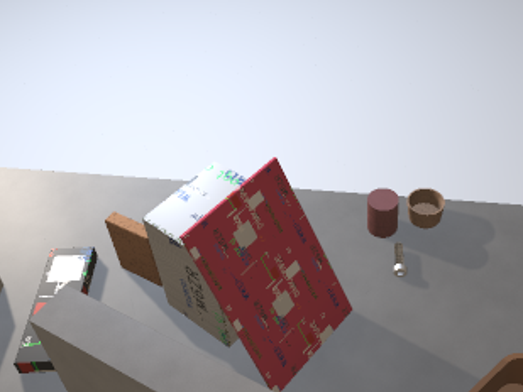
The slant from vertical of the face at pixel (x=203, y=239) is 27°.
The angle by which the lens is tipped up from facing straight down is 45°.
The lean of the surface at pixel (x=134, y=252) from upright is 0°.
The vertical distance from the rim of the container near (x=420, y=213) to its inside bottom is 1.8 cm.
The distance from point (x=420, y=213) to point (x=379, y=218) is 4.1 cm.
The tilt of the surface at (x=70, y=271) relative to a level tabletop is 0°.
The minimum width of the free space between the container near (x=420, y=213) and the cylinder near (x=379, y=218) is 1.1 cm.
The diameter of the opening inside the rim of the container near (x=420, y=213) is 3.3 cm.
